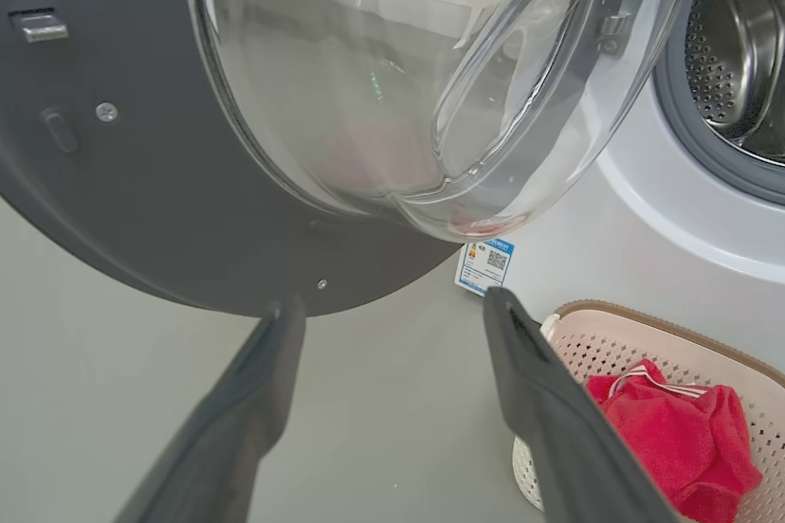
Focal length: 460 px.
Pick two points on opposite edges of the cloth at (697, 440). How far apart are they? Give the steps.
Actual size ≈ 16.0 cm
Endpoints: (640, 363), (740, 498)
Size in pixels = √((740 - 640)² + (498 - 363)²) = 168 px
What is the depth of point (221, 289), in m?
0.23
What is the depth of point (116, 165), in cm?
16.1
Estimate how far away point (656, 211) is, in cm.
48.7
